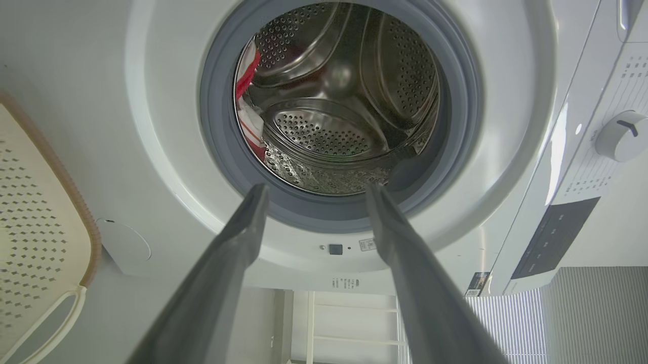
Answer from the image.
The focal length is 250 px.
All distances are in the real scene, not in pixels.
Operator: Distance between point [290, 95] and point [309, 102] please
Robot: 0.053 meters
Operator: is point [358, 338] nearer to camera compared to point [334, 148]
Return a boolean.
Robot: False
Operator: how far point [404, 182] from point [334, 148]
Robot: 0.406 meters
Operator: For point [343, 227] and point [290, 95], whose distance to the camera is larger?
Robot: Point [290, 95]
